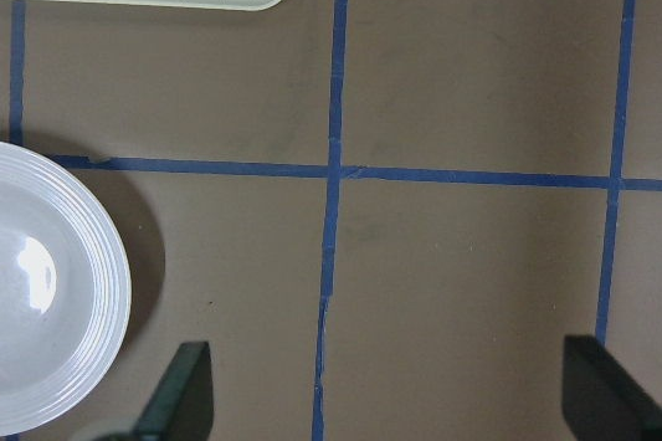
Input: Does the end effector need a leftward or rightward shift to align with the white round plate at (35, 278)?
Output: Left
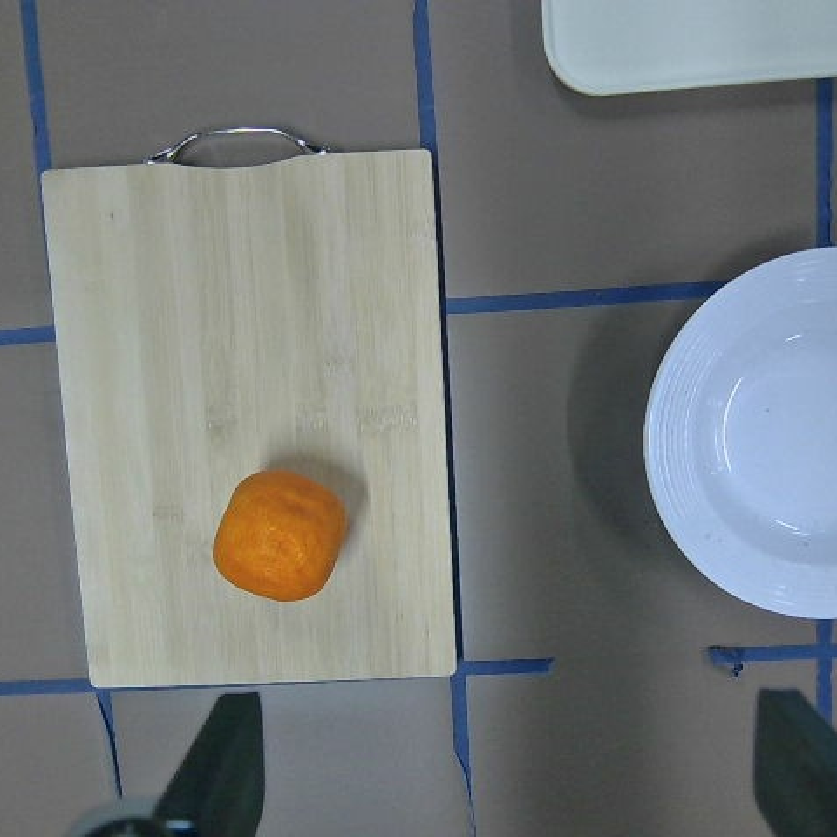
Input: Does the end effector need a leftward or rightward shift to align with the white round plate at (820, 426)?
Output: Right
